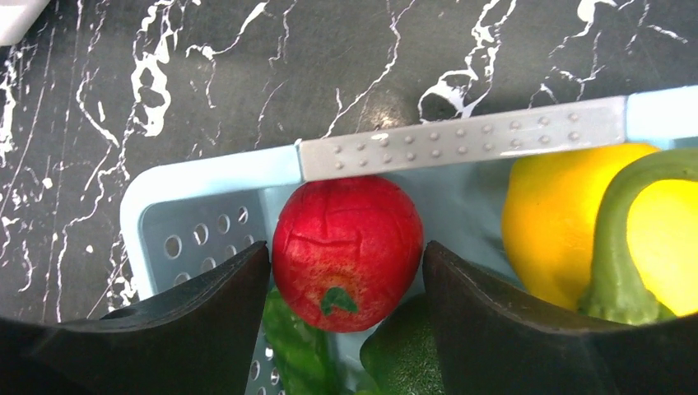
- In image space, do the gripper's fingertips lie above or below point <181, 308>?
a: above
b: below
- a
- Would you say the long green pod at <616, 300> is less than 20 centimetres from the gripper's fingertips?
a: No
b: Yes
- b
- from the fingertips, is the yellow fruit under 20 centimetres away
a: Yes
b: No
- a
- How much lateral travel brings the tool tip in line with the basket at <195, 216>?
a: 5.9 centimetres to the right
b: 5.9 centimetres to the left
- b
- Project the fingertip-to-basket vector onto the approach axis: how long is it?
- 0.5 centimetres.
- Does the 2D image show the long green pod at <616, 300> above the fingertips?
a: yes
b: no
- b
